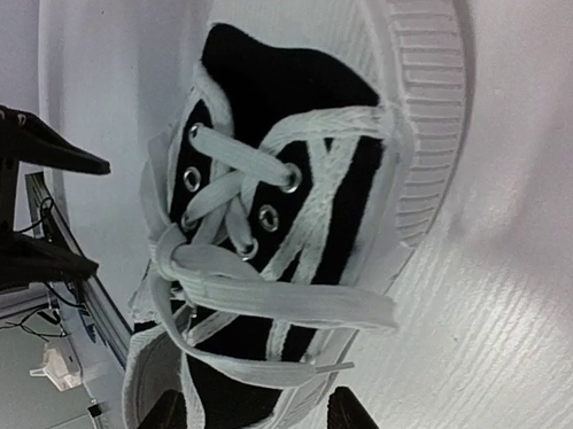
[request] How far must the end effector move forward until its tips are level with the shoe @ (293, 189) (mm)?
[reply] 40 millimeters
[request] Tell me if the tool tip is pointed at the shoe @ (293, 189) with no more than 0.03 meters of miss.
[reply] Nope
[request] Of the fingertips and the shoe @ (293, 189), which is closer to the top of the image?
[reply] The shoe @ (293, 189)
